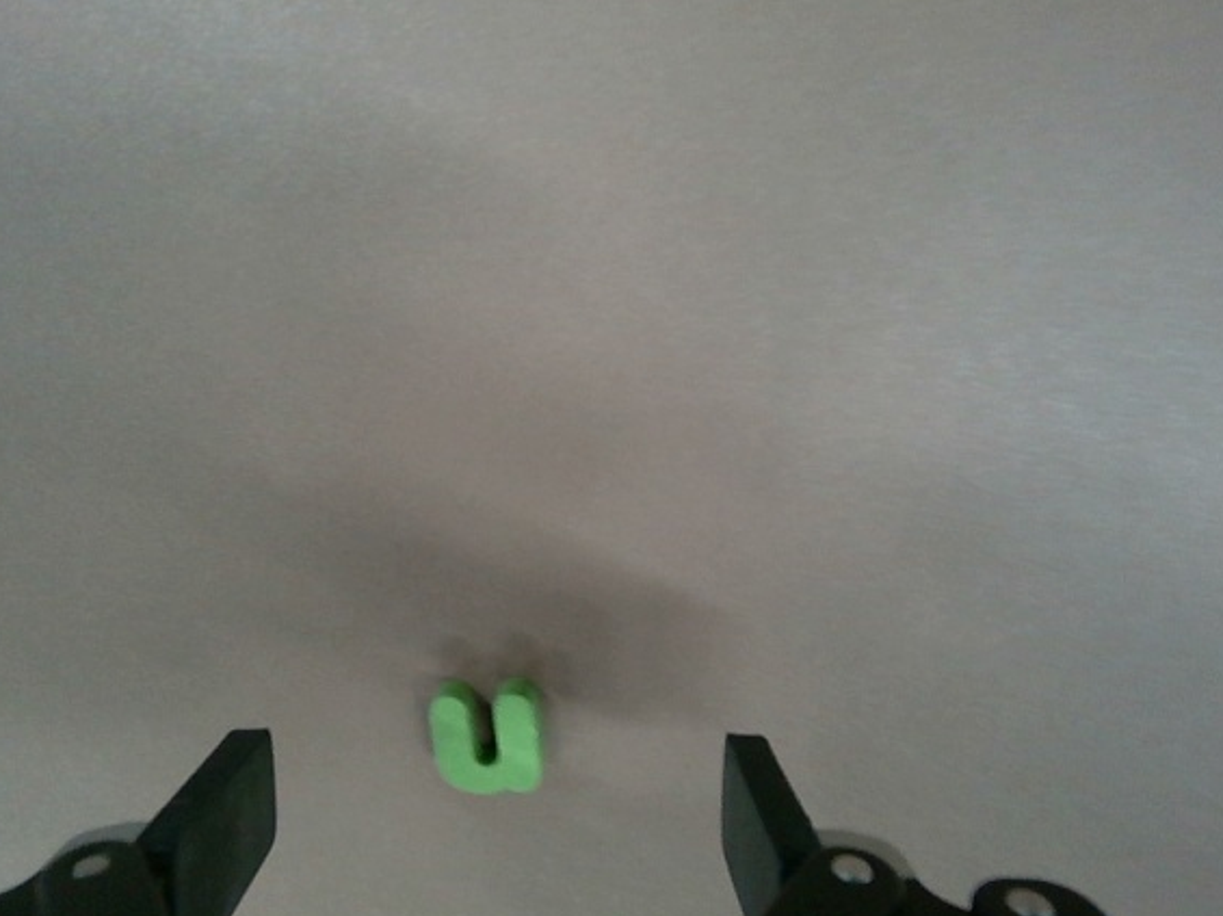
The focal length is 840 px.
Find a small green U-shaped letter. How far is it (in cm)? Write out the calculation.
Location: (488, 752)
Edge pixels: (432, 738), (542, 734)
Apparent size = sqrt((542 - 432)**2 + (738 - 734)**2) = 110 px
Actual size ~ 2.4 cm
Distance from the camera = focal length * actual size / apparent size = 840 * 2.4 / 110 = 18.3 cm
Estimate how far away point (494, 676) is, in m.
0.188
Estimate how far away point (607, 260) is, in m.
0.165
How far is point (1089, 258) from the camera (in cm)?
15.7
